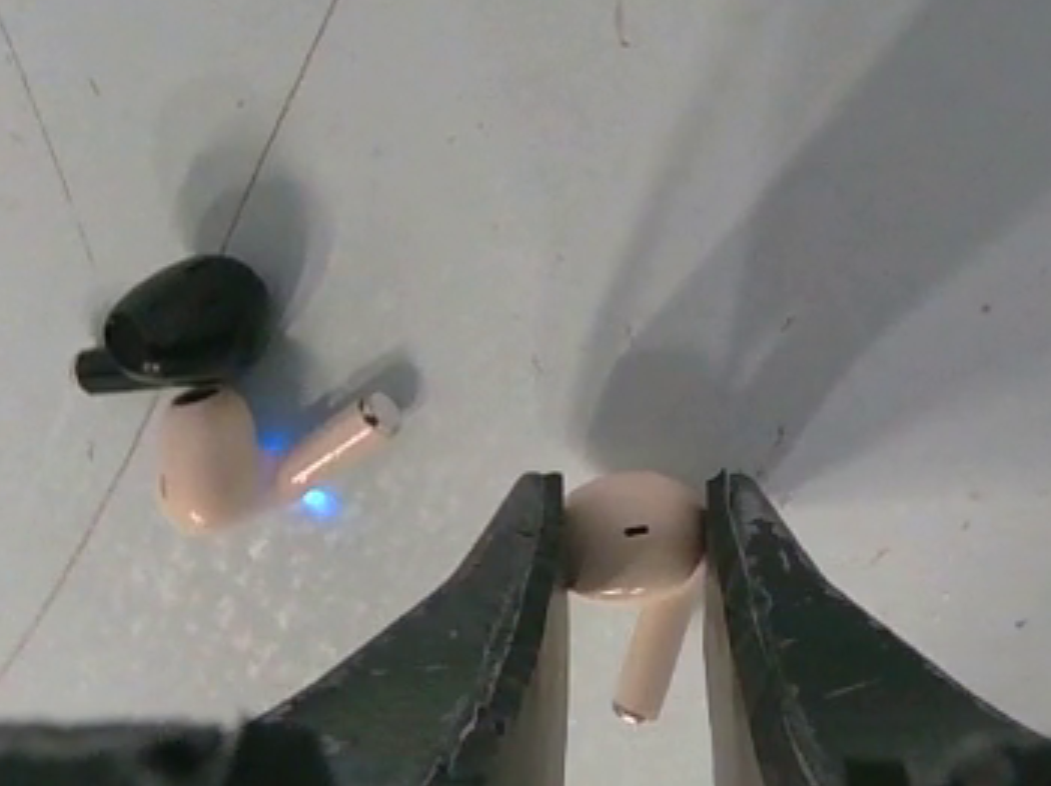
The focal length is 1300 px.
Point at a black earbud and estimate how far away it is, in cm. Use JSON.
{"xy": [190, 325], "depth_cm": 14.7}
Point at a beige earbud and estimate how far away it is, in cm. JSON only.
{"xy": [632, 511], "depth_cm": 14.8}
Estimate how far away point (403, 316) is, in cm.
15.2
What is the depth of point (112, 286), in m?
0.160
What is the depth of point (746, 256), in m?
0.140
